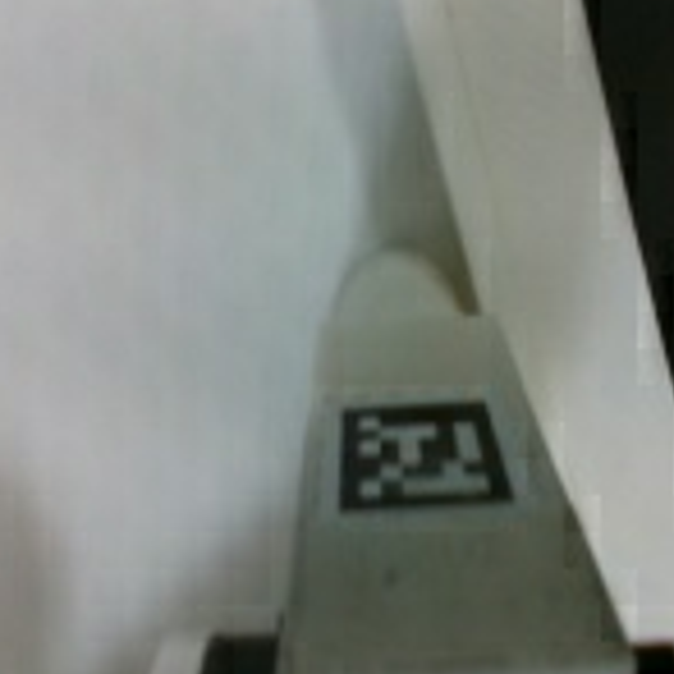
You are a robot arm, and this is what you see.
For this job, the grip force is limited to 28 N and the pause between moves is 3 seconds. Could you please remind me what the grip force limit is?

The limit is 28 N.

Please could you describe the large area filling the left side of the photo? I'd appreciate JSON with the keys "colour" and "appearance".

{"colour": "white or pale grey", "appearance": "plain and mostly smooth, with soft shadows"}

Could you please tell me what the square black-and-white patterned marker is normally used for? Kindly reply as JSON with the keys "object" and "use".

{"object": "square black-and-white patterned marker", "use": "letting a camera identify and track the position of the part it is attached to"}

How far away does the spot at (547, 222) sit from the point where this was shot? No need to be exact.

Around 124 millimetres

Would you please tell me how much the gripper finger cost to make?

I'm afraid the photo can't show what the gripper finger cost to make.

